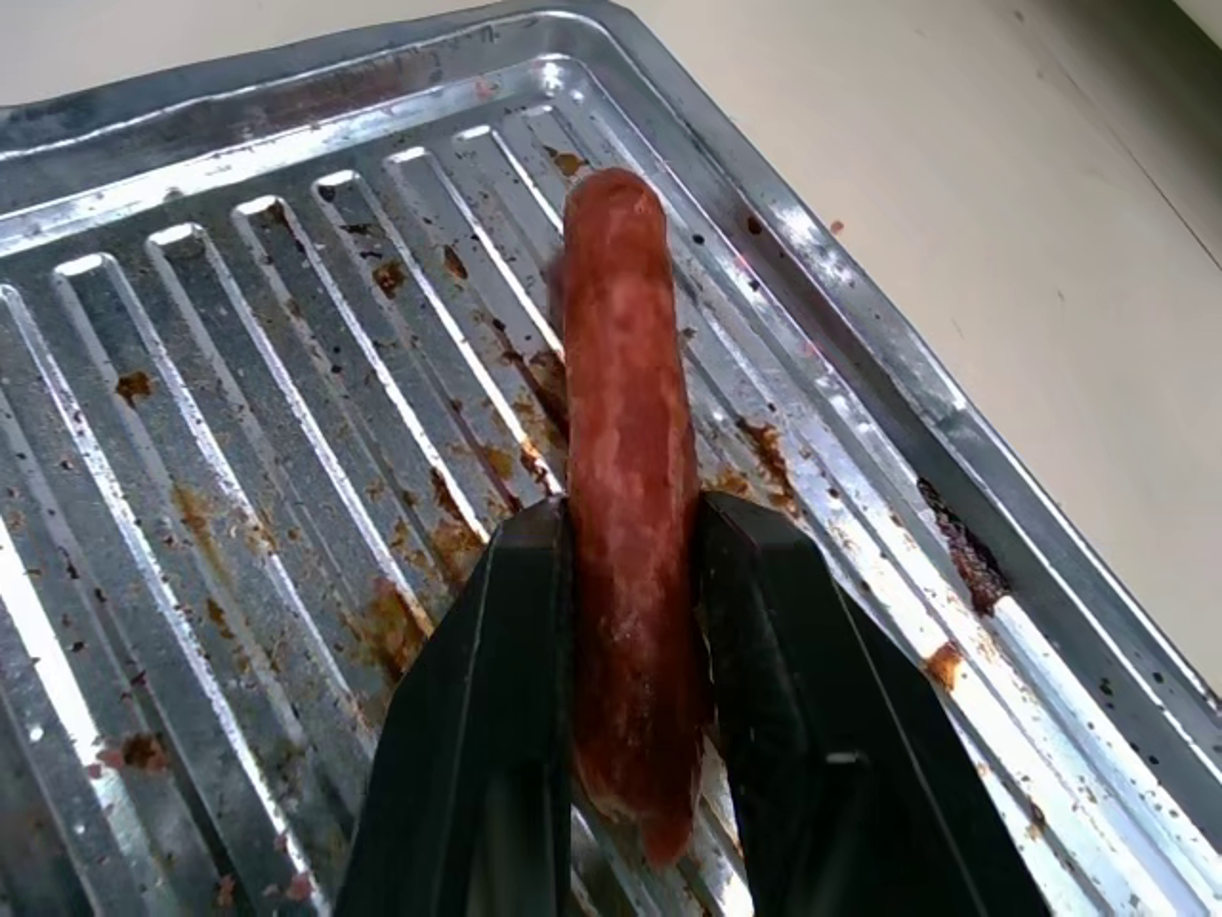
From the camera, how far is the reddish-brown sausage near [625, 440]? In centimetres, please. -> 9.5 cm
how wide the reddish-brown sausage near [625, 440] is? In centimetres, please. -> 1.6 cm
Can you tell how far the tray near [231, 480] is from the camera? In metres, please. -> 0.109 m
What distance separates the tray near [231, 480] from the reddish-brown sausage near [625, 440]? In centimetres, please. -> 5.9 cm
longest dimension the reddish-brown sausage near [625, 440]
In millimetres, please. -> 93 mm
